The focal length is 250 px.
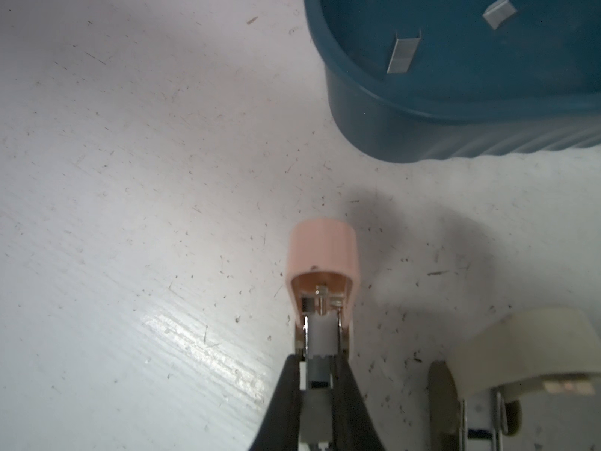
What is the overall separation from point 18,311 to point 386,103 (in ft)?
0.69

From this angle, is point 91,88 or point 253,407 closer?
point 253,407

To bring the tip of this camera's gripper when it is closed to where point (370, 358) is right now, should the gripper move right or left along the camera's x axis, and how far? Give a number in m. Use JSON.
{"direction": "right", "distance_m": 0.031}

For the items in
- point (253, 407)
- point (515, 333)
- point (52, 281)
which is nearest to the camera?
point (515, 333)

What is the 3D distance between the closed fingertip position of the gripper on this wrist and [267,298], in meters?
0.05

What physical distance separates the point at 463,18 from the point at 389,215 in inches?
5.04

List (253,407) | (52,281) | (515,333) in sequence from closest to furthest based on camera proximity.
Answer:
(515,333)
(253,407)
(52,281)

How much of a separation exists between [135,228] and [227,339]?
7.9 cm

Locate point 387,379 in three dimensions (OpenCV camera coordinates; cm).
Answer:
(4.4, 7.2, 12.5)

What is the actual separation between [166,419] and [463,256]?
0.17 metres

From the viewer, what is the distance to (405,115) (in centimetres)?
8.0

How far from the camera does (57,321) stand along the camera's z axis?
5.77 inches

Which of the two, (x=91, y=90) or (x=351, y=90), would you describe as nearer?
(x=351, y=90)

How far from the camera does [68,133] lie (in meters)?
0.17

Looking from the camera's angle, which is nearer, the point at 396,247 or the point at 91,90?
the point at 396,247

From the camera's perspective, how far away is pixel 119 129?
16.3 cm

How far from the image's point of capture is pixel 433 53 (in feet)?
0.49

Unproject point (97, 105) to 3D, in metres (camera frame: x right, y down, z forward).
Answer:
(-0.127, -0.071, 0.167)

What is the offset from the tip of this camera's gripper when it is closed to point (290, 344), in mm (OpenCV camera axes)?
(-10, 8, 38)

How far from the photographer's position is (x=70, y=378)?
0.14 meters

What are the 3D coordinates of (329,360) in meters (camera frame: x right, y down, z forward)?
(0.011, 0.047, 0.094)

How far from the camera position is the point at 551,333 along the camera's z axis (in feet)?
0.21

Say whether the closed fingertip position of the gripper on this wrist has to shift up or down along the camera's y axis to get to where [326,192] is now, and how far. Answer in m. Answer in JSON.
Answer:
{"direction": "up", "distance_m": 0.067}

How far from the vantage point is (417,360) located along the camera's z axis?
0.12 m

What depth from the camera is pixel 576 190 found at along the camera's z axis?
0.428ft

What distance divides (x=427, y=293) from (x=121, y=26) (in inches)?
9.82

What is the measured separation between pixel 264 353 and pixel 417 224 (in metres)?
0.10
